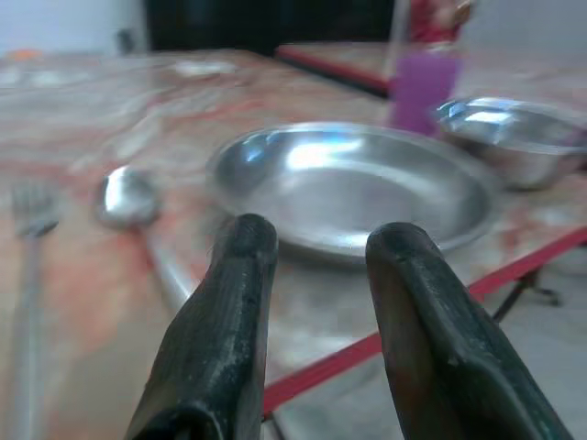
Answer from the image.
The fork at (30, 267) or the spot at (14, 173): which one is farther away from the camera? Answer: The spot at (14, 173)
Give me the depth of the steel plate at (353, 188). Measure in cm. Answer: 30 cm
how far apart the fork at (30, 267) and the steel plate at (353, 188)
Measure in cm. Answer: 22 cm
